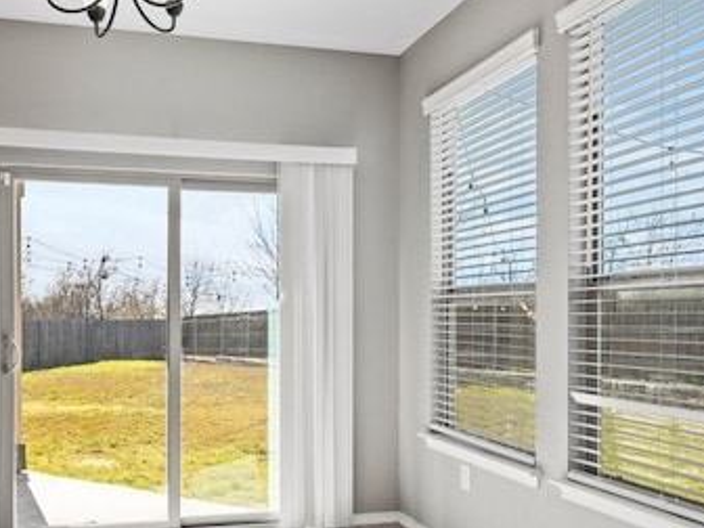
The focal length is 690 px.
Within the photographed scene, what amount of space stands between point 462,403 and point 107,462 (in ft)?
6.14

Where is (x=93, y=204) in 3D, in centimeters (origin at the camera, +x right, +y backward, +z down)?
(-138, -356, -32)

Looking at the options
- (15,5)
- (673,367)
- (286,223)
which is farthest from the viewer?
(286,223)

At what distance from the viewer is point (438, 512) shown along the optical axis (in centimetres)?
362

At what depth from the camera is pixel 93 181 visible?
3549mm

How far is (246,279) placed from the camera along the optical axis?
3.85m

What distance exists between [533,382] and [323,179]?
1600mm

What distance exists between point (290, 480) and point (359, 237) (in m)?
1.42

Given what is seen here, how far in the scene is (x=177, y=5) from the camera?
220cm

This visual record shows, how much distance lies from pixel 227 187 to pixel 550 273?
5.95ft

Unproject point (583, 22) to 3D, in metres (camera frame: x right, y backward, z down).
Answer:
(0.83, -2.76, -0.88)

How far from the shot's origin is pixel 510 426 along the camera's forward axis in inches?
125

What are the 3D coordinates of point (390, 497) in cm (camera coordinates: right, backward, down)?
(21, -404, 136)

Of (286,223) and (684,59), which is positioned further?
(286,223)

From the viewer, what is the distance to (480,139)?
11.3 feet

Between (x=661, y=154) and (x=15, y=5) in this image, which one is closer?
(x=661, y=154)

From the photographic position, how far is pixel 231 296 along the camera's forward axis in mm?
3818

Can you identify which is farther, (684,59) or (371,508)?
(371,508)

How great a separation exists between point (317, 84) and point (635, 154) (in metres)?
1.96

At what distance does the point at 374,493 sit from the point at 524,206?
1.89m

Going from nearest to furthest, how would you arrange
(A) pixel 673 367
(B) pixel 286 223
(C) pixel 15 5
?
(A) pixel 673 367 → (C) pixel 15 5 → (B) pixel 286 223

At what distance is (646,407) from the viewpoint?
2.40 m

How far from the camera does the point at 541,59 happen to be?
3006mm
